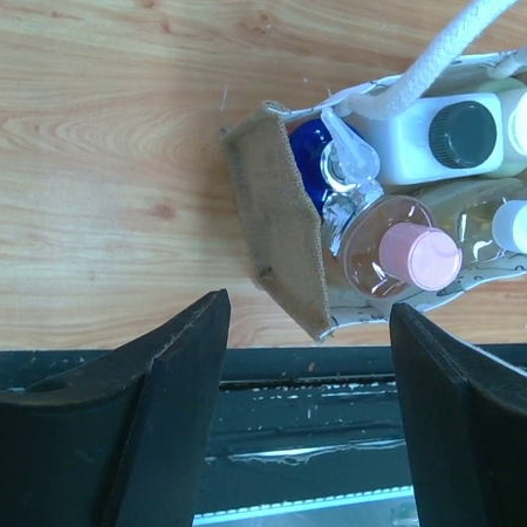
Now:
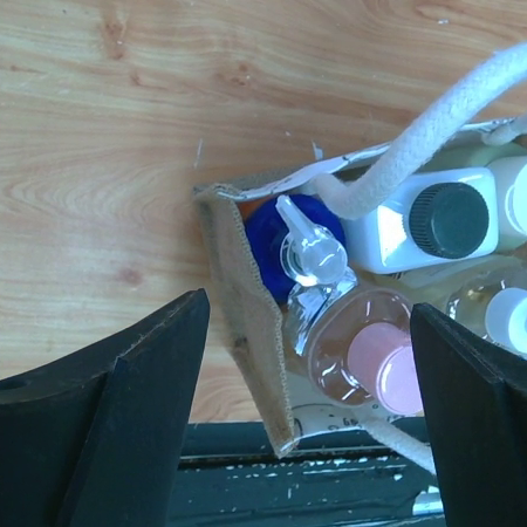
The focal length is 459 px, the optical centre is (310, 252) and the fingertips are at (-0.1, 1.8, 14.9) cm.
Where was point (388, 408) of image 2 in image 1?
[419, 285]
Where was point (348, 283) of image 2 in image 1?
[375, 194]
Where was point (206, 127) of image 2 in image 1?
[231, 72]
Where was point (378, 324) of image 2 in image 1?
[403, 223]
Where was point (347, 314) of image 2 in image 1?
[375, 217]
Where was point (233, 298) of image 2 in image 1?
[262, 226]
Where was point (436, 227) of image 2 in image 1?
[452, 139]
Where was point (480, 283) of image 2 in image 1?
[485, 199]
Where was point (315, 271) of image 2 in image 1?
[353, 173]
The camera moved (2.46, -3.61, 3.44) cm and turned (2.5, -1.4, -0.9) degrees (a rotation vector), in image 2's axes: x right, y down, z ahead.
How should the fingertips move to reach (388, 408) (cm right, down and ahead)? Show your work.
Same point in image 1: (419, 285)
Lens distortion: small
With the camera's turn undone = (419, 285) rotated by (-2.5, 1.4, 0.9) degrees = (431, 307)
Shift in y = 307 - 408 = -101 px
Pixels from centre = 307 - 252 = 55 px
Depth = (focal length * move down - pixels from centre * move ahead) / shift = (459 * (-3.61) - 55 * 3.44) / (-101) = (-1656.99 - 189.2) / (-101) = -1846.19 / (-101) = 18.3 cm
Right of the camera = (x - centre x) * depth / focal length = (388 - 310) * 18.3 / 459 = 3.1 cm
Down from the camera = (y - centre y) * depth / focal length = (408 - 252) * 18.3 / 459 = 6.2 cm
Offset = (right, down, depth) - fingertips = (3.1, 6.2, 18.3) - (-0.1, 1.8, 14.9) = (3.2, 4.4, 3.4) cm
Would closing now pinch that exact spot? no
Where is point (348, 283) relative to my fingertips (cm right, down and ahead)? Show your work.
Same point in image 1: (375, 194)
Lens distortion: small
With the camera's turn undone = (375, 194) rotated by (-2.5, 1.4, 0.9) degrees = (387, 215)
Shift in y = 215 - 283 = -68 px
Pixels from centre = 215 - 252 = -37 px
Depth = (focal length * move down - pixels from centre * move ahead) / shift = (459 * (-3.61) - (-37) * 3.44) / (-68) = (-1656.99 - (-127.28)) / (-68) = -1529.71 / (-68) = 22.5 cm
Right of the camera = (x - centre x) * depth / focal length = (348 - 310) * 22.5 / 459 = 1.9 cm
Down from the camera = (y - centre y) * depth / focal length = (283 - 252) * 22.5 / 459 = 1.5 cm
Offset = (right, down, depth) - fingertips = (1.9, 1.5, 22.5) - (-0.1, 1.8, 14.9) = (2.0, -0.3, 7.6) cm
Would closing now pinch that exact spot? no
